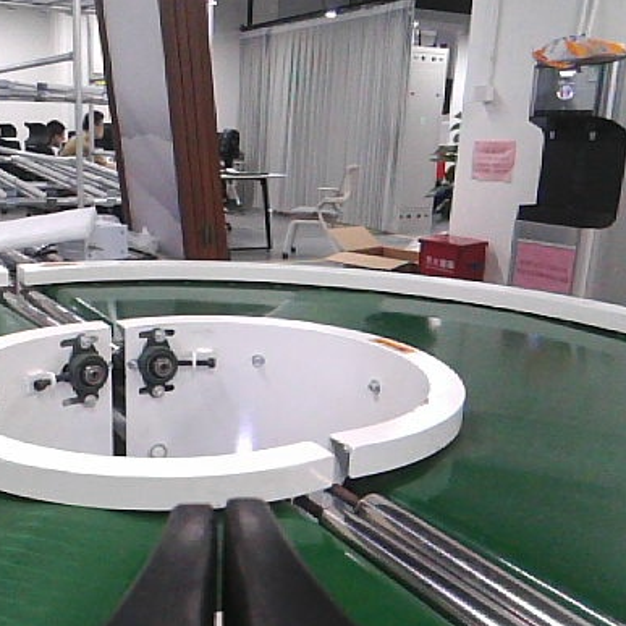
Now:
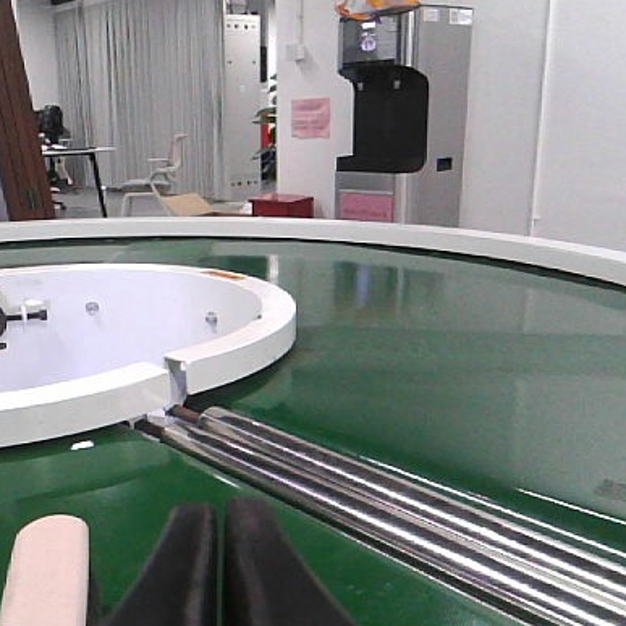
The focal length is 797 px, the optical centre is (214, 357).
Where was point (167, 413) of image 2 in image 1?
[326, 491]
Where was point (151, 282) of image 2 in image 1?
[318, 343]
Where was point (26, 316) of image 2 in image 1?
[196, 362]
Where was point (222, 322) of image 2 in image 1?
[385, 393]
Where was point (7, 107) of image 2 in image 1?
[194, 148]
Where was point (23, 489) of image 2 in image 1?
hidden
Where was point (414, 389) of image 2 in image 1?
[584, 501]
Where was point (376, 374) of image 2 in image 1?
[543, 477]
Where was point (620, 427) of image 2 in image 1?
out of view
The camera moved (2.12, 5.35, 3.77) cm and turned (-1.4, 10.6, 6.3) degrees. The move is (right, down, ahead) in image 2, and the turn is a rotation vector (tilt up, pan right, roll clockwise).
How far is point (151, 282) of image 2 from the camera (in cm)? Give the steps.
In image 1: (318, 343)
Lens distortion: small
Corrected for the turn = (318, 343) rotated by (1.4, -10.6, -6.3) degrees = (167, 320)
Parallax in y = 320 - 282 = 38 px
Pixels from centre = 320 - 357 = -37 px
Depth = (focal length * move down - pixels from centre * move ahead) / parallax = (797 * 5.35 - (-37) * 3.77) / 38 = (4263.95 - (-139.49)) / 38 = 4403.44 / 38 = 115.9 cm
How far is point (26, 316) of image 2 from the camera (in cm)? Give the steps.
In image 1: (196, 362)
Lens distortion: small
Corrected for the turn = (196, 362) rotated by (1.4, -10.6, -6.3) degrees = (46, 353)
Parallax in y = 353 - 316 = 37 px
Pixels from centre = 353 - 357 = -4 px
Depth = (focal length * move down - pixels from centre * move ahead) / parallax = (797 * 5.35 - (-4) * 3.77) / 37 = (4263.95 - (-15.08)) / 37 = 4279.03 / 37 = 115.6 cm
